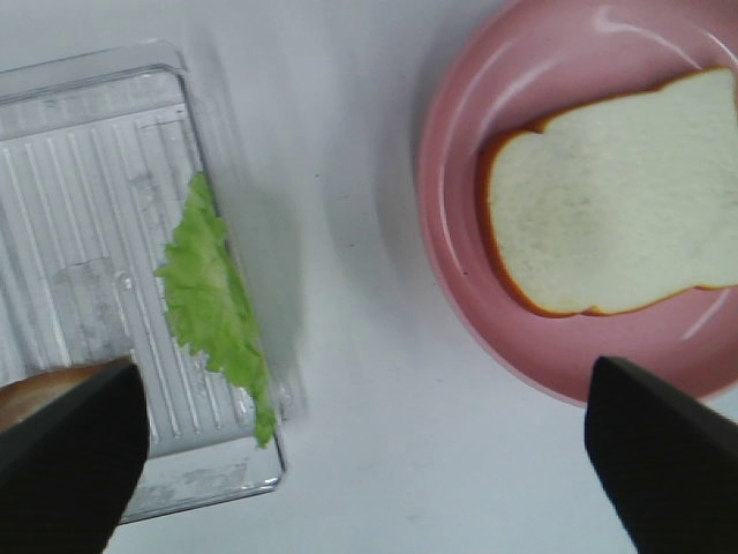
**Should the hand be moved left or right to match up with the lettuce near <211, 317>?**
Left, that's it.

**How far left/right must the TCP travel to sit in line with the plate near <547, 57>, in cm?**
Just about 9.3 centimeters to the right.

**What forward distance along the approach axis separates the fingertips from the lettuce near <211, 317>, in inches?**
Close to 5.9 inches.

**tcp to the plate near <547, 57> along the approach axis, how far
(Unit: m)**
The plate near <547, 57>: 0.198 meters.

